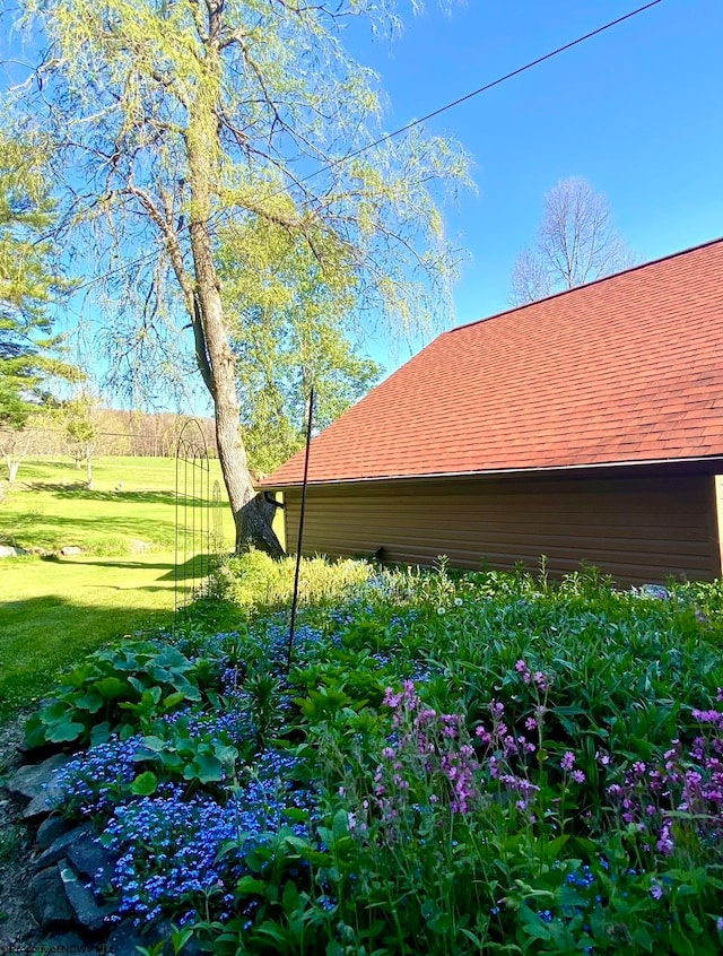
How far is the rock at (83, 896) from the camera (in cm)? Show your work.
Endpoints: (58, 864), (103, 929)
True span ≈ 25.0 cm
Span in the image = sqrt((103 - 58)^2 + (929 - 864)^2) = 79 px
Focal length ≈ 550 px
Depth = focal length * true span / span in the image = 550 * 25.0 / 79 = 174.1 cm
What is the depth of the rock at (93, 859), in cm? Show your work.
Endpoints: (70, 846), (109, 886)
True span ≈ 18.9 cm
Span in the image = sqrt((109 - 70)^2 + (886 - 846)^2) = 56 px
Depth = focal length * true span / span in the image = 550 * 18.9 / 56 = 185.6 cm
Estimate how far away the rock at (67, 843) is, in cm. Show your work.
Endpoints: (36, 869), (89, 823)
True span ≈ 26.2 cm
Span in the image = sqrt((89 - 36)^2 + (869 - 823)^2) = 70 px
Depth = focal length * true span / span in the image = 550 * 26.2 / 70 = 205.9 cm
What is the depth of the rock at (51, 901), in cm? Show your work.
Endpoints: (42, 870), (60, 929)
True span ≈ 21.0 cm
Span in the image = sqrt((60 - 42)^2 + (929 - 870)^2) = 62 px
Depth = focal length * true span / span in the image = 550 * 21.0 / 62 = 186.3 cm
